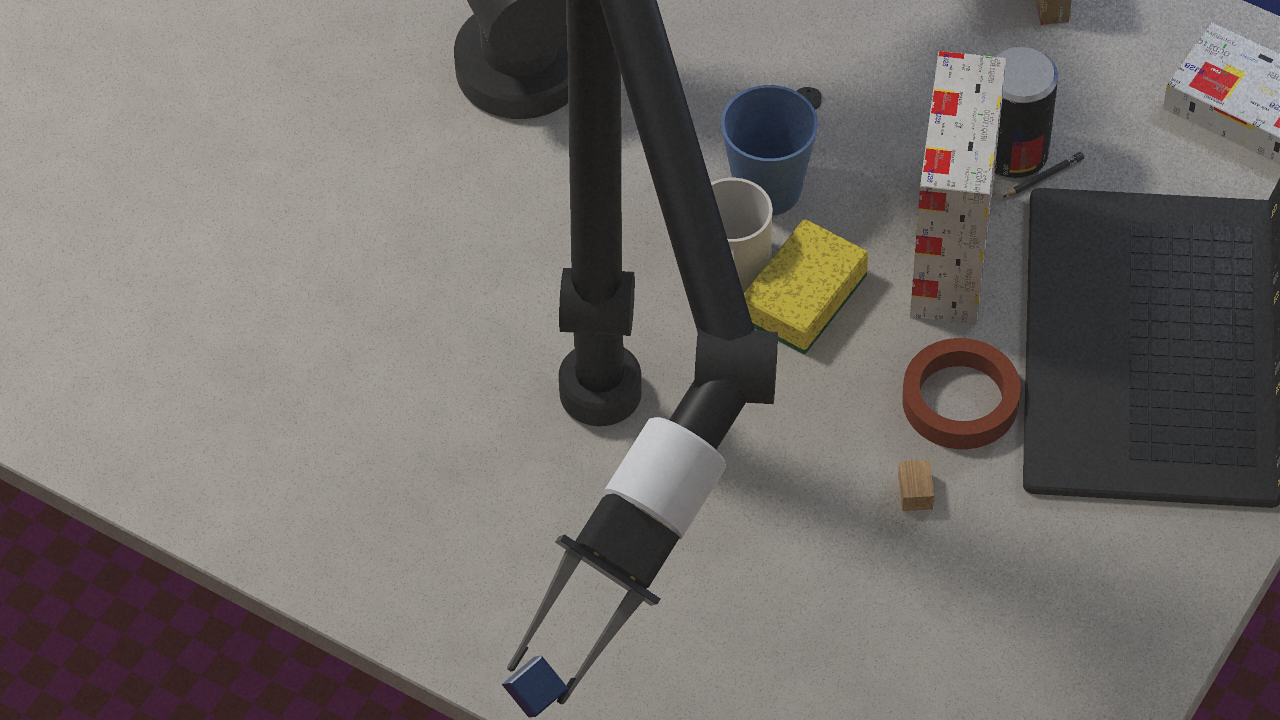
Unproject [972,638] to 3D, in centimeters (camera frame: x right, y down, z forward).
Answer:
(28.8, 24.1, 327.4)

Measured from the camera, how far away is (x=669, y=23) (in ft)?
12.042

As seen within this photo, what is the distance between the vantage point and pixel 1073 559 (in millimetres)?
3319

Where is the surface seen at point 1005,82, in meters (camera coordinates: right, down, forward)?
(0.335, -0.254, 3.467)

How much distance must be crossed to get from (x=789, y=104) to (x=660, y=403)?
0.313 m

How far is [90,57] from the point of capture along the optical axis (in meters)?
3.656

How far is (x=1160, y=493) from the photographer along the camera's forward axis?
3.342 m

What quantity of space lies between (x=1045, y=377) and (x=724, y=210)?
0.336m

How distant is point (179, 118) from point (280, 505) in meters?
0.454

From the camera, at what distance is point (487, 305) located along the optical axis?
3.482m

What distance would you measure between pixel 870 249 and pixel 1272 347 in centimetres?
38.0

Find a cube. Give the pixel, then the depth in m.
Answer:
(535, 686), 2.853 m

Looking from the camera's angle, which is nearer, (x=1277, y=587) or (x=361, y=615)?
(x=361, y=615)

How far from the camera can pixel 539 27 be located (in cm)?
351.4

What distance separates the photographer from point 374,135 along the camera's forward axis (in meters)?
3.597

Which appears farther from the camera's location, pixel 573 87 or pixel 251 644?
pixel 251 644

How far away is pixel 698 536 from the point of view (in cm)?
333.7

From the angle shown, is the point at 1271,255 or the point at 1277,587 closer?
the point at 1271,255
